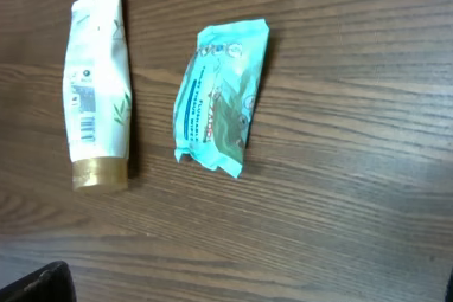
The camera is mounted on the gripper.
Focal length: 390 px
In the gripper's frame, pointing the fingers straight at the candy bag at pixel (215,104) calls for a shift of 3.3 centimeters to the left and 2.5 centimeters down.
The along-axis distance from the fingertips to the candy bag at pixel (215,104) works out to 20.8 centimeters.
